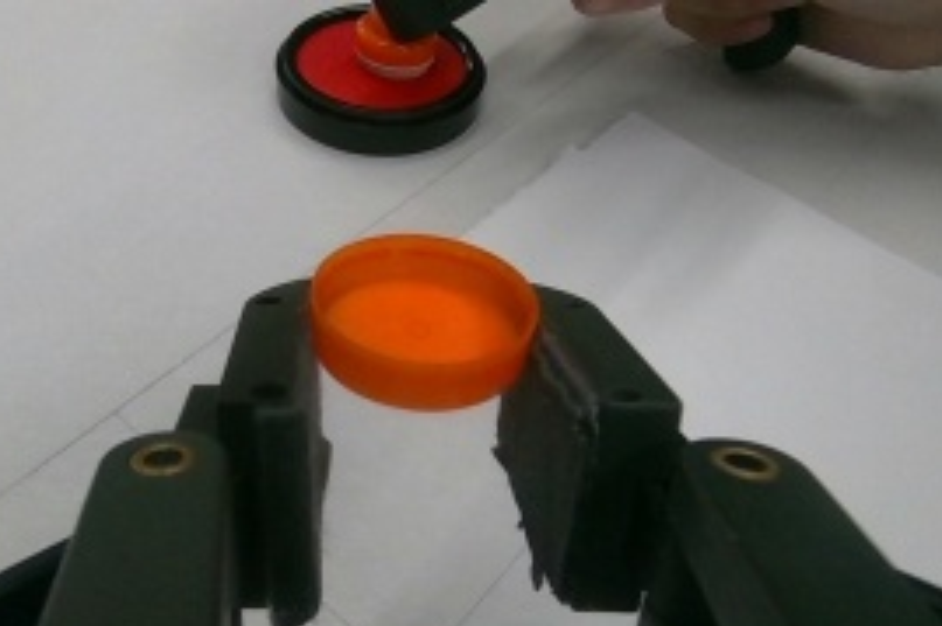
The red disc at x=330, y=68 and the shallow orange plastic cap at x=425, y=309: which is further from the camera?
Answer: That would be the red disc.
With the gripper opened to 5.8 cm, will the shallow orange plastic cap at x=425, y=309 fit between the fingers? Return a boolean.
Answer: true
